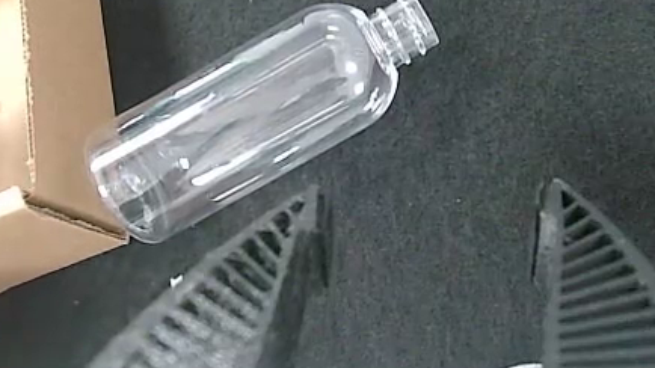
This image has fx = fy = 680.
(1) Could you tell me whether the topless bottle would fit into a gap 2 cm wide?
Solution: No.
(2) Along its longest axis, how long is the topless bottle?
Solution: 11.0 cm.
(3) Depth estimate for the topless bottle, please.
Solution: About 20.3 cm from the camera.
